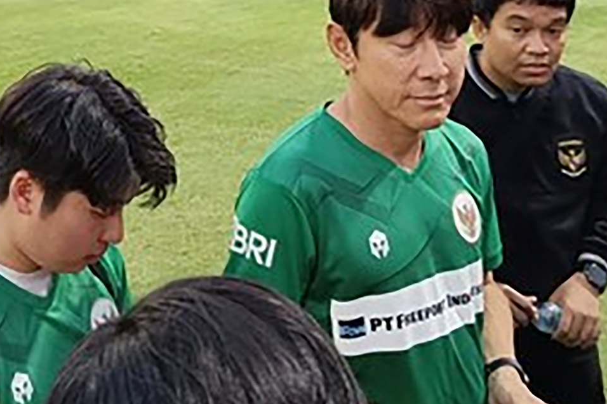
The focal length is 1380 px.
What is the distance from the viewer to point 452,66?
2.44m

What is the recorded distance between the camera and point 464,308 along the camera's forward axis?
2.50 metres

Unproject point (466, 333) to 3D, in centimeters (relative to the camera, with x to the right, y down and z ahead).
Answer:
(29, 24, 250)

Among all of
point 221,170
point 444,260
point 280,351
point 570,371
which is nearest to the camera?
point 280,351

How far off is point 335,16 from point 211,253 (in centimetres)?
377

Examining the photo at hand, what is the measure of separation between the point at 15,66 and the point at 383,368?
798 cm

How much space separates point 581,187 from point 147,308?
8.07 ft

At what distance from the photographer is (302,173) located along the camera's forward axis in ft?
7.68

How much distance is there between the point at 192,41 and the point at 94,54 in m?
0.87

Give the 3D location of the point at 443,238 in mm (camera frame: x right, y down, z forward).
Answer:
(248, 64, 2451)

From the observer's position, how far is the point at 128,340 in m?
1.12

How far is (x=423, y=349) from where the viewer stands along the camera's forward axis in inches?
95.4

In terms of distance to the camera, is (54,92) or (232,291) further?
(54,92)

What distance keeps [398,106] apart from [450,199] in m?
0.20

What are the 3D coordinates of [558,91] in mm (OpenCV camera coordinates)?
(633, -276, 3429)

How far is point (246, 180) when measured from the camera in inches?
95.7

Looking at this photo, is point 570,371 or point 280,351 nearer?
point 280,351

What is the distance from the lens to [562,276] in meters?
3.49

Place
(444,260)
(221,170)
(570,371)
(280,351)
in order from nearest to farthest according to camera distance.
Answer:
(280,351)
(444,260)
(570,371)
(221,170)

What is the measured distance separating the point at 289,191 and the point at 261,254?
0.12 m

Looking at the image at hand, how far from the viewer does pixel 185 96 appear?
355 inches

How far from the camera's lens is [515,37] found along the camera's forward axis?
134 inches

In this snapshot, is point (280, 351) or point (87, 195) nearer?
point (280, 351)
